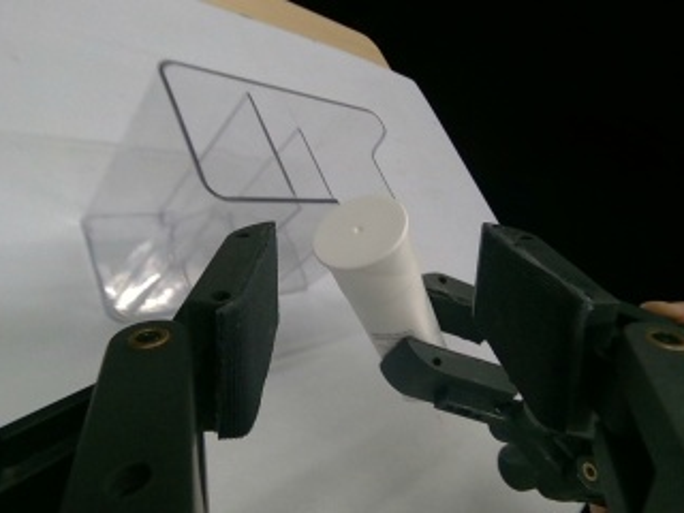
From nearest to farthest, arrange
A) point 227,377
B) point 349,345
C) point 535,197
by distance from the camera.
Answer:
point 227,377 < point 349,345 < point 535,197

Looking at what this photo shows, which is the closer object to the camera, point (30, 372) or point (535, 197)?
point (30, 372)

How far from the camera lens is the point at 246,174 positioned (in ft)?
0.790

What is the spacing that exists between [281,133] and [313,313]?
116 mm

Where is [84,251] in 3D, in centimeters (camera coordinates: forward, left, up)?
(22.1, 12.2, 0.3)

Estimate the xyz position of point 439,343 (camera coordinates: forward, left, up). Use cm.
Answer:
(15.9, -3.3, -3.0)

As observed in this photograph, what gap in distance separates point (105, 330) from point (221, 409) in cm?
16.4

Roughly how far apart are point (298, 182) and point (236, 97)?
0.203 feet

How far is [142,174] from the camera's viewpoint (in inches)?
7.20

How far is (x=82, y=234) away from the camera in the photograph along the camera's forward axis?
0.224 meters

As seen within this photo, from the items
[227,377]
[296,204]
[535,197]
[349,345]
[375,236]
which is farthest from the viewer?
[535,197]

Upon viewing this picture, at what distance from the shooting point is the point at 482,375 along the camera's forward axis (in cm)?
14.3

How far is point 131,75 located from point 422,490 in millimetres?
316

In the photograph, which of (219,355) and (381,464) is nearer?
(219,355)

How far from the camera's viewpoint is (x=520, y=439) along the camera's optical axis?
148 millimetres

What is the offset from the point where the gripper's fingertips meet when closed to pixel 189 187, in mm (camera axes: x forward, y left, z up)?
(45, 62, 25)

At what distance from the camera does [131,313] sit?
21.2 centimetres

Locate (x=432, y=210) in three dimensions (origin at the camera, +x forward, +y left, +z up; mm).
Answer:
(472, -92, 47)

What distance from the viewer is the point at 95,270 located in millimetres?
220

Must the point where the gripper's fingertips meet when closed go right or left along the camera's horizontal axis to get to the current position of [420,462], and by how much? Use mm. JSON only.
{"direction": "right", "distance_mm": 38}

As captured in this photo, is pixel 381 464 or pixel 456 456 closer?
pixel 381 464

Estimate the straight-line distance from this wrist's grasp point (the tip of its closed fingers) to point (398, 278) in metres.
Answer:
0.014

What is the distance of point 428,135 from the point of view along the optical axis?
1.849 feet

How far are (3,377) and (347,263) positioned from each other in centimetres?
14.9

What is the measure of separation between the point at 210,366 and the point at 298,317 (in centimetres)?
21.5

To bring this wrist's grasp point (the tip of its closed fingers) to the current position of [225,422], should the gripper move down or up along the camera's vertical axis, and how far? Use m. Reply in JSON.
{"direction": "down", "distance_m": 0.023}

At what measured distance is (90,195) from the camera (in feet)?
0.783
